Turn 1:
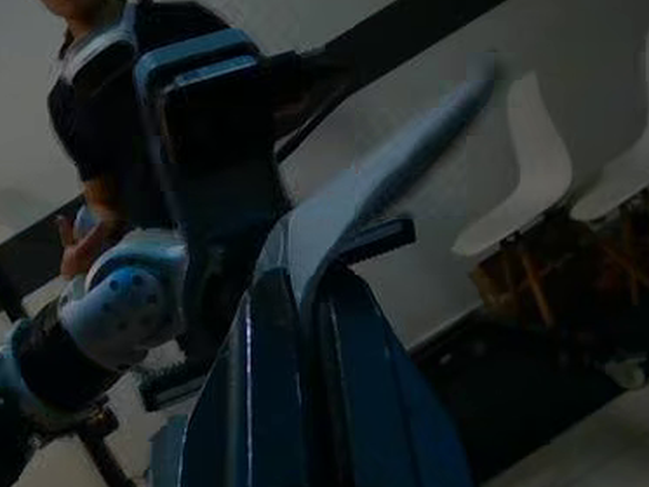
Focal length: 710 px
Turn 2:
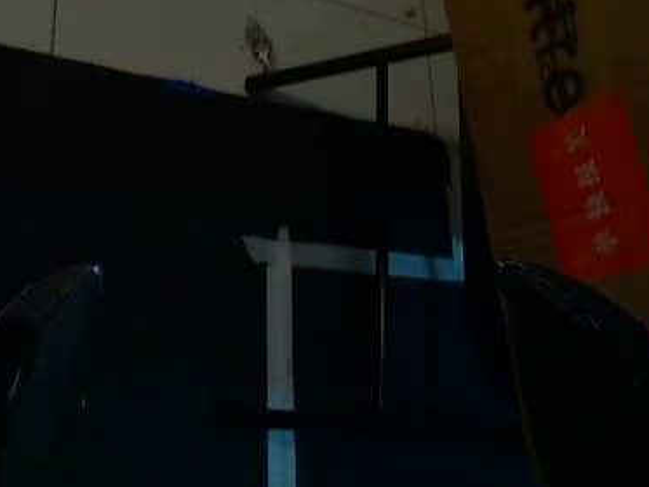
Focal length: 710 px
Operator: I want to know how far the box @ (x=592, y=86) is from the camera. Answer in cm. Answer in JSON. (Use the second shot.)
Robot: {"answer_cm": 42.8}
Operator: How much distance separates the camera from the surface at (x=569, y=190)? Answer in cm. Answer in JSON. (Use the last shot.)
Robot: {"answer_cm": 44.6}
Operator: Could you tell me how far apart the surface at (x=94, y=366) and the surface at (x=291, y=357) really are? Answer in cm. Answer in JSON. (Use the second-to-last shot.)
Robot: {"answer_cm": 32.1}
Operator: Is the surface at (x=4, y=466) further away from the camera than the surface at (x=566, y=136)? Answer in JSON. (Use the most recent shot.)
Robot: {"answer": false}
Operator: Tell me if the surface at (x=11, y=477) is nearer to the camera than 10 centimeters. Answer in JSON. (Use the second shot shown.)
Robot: {"answer": true}
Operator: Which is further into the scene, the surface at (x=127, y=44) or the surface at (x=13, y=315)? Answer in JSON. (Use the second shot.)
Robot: {"answer": "surface at (x=127, y=44)"}
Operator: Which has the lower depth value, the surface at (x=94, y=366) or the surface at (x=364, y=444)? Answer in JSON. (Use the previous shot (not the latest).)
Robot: {"answer": "surface at (x=364, y=444)"}
